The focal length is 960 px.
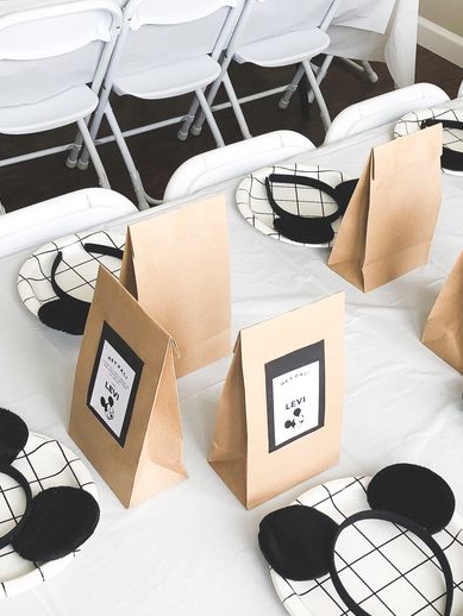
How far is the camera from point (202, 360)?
5.78 ft

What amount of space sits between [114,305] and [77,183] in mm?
2103

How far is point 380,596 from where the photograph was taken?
138 cm

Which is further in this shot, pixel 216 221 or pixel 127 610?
pixel 216 221

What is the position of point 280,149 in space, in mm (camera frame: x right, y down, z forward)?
(119, -388, 2357)

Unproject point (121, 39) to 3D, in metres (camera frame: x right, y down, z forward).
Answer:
(-0.33, -0.82, 2.95)

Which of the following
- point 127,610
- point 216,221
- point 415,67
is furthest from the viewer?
point 415,67

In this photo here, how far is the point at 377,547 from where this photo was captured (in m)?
1.44

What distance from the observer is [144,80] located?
3.17m

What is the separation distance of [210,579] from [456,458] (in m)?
0.49

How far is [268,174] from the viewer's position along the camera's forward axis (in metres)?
2.21

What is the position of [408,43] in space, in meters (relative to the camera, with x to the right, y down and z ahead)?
(0.72, -1.07, 3.92)

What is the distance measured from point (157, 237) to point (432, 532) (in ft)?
2.11

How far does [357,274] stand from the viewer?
6.51 feet

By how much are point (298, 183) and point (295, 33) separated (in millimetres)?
1545

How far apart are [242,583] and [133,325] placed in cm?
41

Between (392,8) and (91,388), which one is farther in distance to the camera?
(392,8)

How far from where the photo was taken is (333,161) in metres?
2.31

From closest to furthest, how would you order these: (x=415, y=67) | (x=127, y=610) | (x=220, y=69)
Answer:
(x=127, y=610) → (x=220, y=69) → (x=415, y=67)

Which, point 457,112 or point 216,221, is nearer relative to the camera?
point 216,221

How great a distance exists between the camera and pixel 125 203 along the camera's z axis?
2127mm

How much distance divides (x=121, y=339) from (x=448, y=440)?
61cm

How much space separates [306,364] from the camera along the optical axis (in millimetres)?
1474
